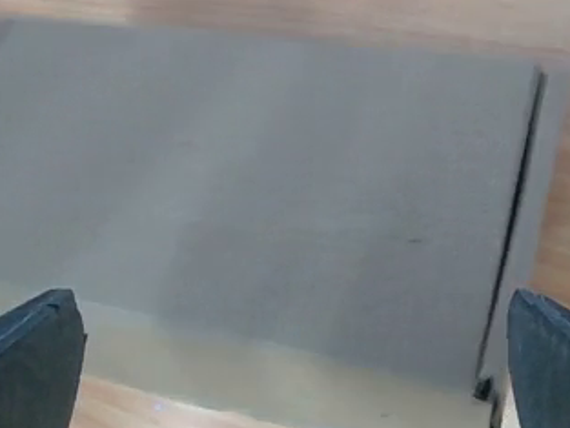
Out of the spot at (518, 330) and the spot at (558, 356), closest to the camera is the spot at (558, 356).
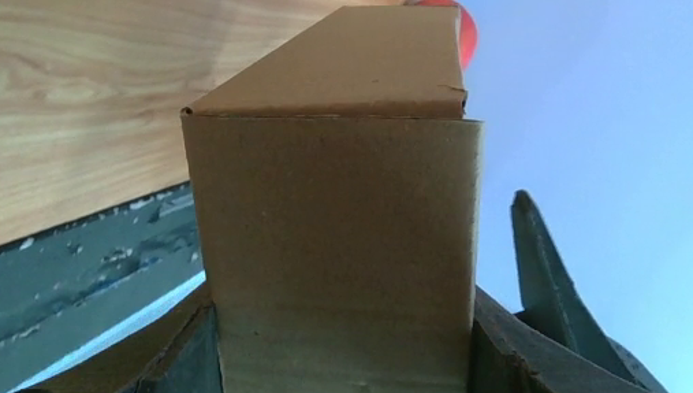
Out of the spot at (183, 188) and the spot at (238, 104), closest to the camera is the spot at (238, 104).
